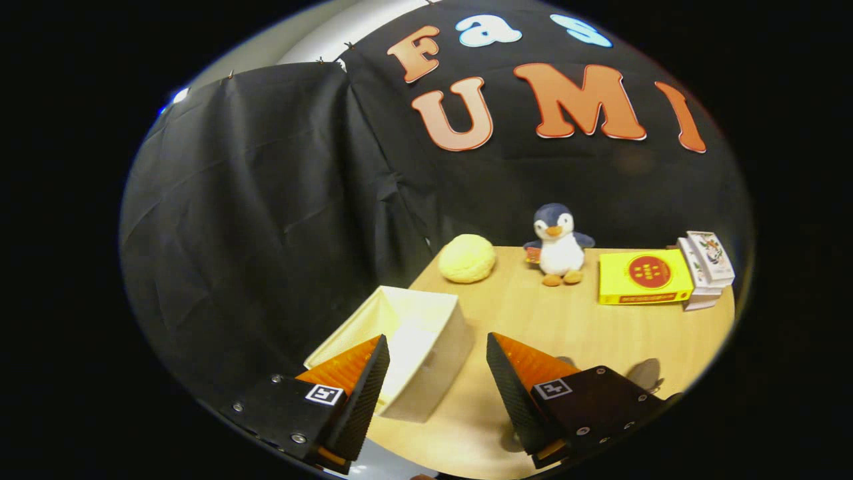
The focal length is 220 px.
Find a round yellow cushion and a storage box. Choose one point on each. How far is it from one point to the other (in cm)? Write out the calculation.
Round yellow cushion: pixel (467, 259), depth ≈ 60.1 cm
Storage box: pixel (426, 374), depth ≈ 28.1 cm
Gap across the image ≈ 21.3 cm
Depth gap = 60.1 − 28.1 = 32.0 cm
Straight-line distance = √(gap across the image² + depth gap²) = √(21.3² + 32.0²) = 38.4 cm
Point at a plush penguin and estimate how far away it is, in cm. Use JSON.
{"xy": [558, 245], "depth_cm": 48.9}
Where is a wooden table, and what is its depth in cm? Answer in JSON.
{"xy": [533, 320], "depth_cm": 44.3}
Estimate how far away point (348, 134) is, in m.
0.795
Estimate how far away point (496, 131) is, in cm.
61.1
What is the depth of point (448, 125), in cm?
69.3
